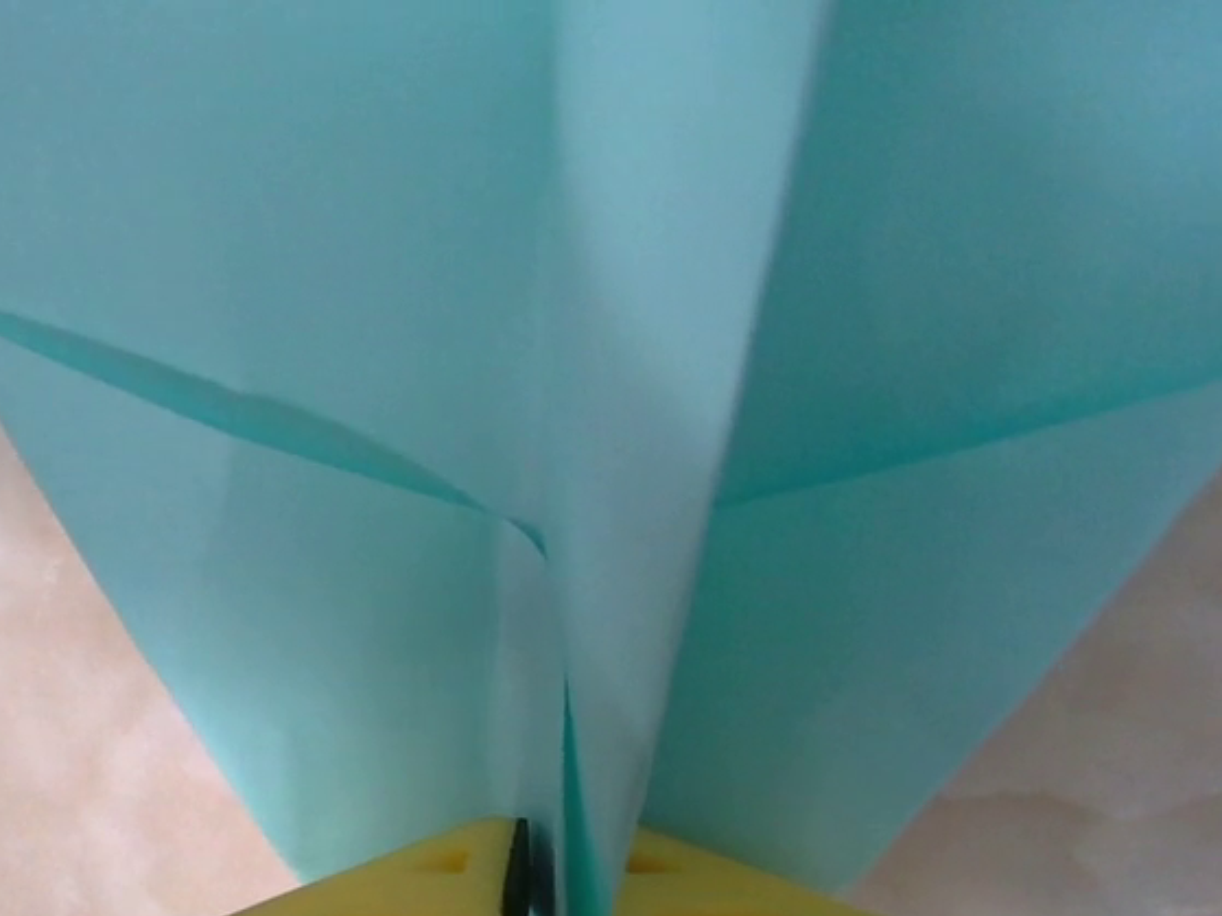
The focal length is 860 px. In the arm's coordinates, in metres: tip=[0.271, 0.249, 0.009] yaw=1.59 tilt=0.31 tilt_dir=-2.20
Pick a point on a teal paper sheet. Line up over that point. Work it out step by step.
Teal paper sheet: pixel (569, 414)
Going straight down, the gripper lands at: (548, 858)
Offset right in the image ≈ 0.002 m
Offset up in the image ≈ 0.048 m
Image right, in the arm's axes = (cos(yaw), sin(yaw)) = (cos(1.59), sin(1.59)) = (-0.019, 1.000)
Image up, in the arm's axes = (-sin(yaw), cos(yaw)) = (-1.000, -0.019)
Move = offset right * image right + offset up * image up = 0.002 * (-0.019, 1.000) + 0.048 * (-1.000, -0.019) = (-0.048, 0.001) m
Target = tip + move = (0.271, 0.249) + (-0.048, 0.001) = (0.223, 0.250) m
Distance to move = sqrt((-0.048)^2 + 0.001^2) = 0.048 m
Lined up before the move (within 0.02 m)? 0.048 >= 0.02, so no
